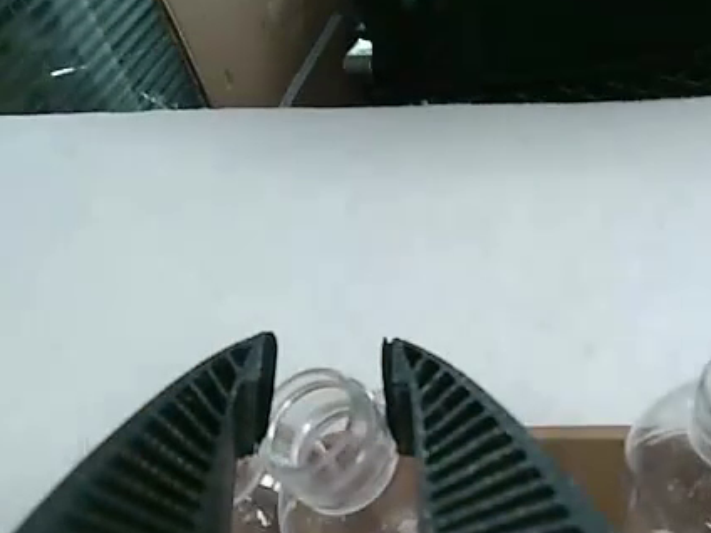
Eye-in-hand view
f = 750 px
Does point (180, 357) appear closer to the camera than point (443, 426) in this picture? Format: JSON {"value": false}
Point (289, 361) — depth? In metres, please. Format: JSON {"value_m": 0.326}
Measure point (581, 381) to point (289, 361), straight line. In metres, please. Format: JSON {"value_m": 0.122}
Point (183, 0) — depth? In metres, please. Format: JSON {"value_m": 1.035}
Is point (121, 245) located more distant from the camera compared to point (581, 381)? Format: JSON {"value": true}
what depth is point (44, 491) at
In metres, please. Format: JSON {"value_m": 0.308}
